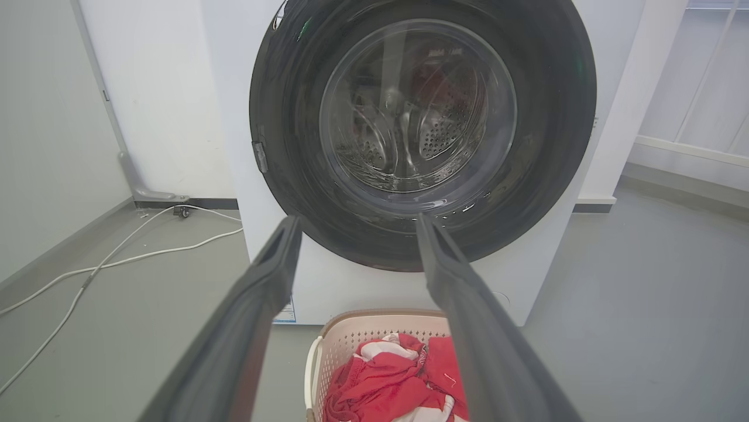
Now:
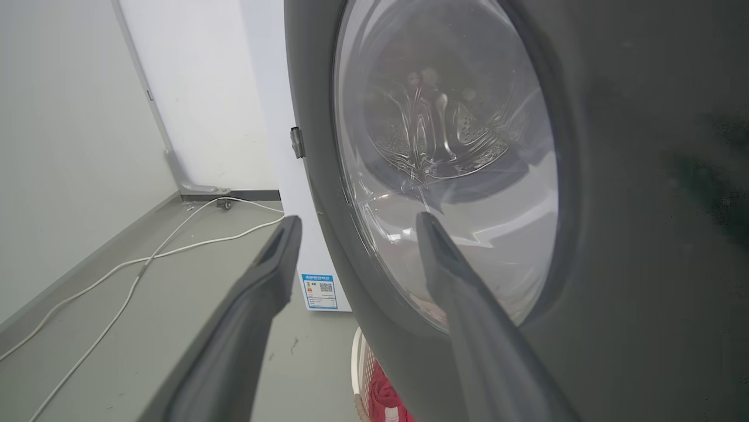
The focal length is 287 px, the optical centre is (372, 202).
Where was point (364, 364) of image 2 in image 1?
[319, 378]
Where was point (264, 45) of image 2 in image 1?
[226, 58]
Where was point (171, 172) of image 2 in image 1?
[125, 176]
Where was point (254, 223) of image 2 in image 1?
[213, 233]
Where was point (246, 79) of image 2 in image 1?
[211, 85]
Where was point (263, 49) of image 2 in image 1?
[225, 62]
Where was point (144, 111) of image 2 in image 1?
[99, 111]
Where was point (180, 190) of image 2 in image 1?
[134, 196]
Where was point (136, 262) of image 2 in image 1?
[81, 272]
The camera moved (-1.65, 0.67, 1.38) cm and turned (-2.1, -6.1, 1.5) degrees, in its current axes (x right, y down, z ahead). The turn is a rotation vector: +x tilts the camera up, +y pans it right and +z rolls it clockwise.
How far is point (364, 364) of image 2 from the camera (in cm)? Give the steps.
Match in image 1: (319, 378)
Lens distortion: small
Without the rotation = (319, 378) rotated by (2.1, 6.1, -1.5) degrees = (355, 363)
Shift in x = 355 - 364 = -9 px, too small to triangulate
Depth ~ 46.4 cm
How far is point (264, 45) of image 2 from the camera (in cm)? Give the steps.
Match in image 1: (226, 58)
Lens distortion: small
Without the rotation = (226, 58) rotated by (2.1, 6.1, -1.5) degrees = (257, 55)
Shift in y = 55 - 45 = 10 px
Pixels from centre = 55 - 202 = -147 px
Depth = (focal length * move down - pixels from centre * move ahead) / shift = (287 * 0.67 - (-147) * 1.38) / 10 = (192.29 - (-202.86)) / 10 = 395.15 / 10 = 39.5 cm
